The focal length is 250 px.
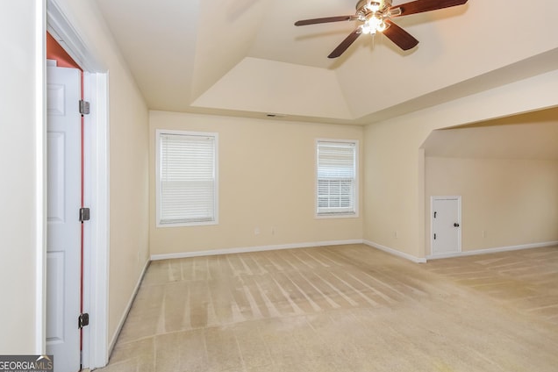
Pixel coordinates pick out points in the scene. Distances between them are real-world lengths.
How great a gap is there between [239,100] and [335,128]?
2299 mm

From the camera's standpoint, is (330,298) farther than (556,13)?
Yes

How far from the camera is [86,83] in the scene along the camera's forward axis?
187 cm

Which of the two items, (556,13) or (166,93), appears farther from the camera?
(166,93)

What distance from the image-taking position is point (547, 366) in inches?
75.5

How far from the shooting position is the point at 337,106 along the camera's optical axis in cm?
488

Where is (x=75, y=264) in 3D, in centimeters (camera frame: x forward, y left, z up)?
(182, 146, -56)

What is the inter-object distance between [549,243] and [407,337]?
5.65 meters

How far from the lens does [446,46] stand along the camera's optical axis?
2848 mm

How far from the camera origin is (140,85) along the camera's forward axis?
3.29 metres

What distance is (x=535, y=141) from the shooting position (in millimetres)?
4734

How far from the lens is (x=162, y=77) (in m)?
3.06

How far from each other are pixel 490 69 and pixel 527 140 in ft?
10.1

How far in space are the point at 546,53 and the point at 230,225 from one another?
467cm

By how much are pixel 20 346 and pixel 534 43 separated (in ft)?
13.2

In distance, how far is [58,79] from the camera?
70.2 inches

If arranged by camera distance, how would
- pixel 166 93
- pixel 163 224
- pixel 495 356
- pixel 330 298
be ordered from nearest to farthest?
pixel 495 356 → pixel 330 298 → pixel 166 93 → pixel 163 224

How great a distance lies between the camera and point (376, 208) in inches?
212

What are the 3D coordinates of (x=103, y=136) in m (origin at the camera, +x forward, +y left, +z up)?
(1.90, 1.31, 0.37)

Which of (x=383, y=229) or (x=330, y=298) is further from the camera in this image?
(x=383, y=229)

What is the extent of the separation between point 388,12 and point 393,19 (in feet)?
3.27

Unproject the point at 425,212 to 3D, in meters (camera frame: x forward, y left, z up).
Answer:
(4.52, -2.60, -0.48)

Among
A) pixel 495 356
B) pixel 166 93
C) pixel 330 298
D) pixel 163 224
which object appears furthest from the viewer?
pixel 163 224
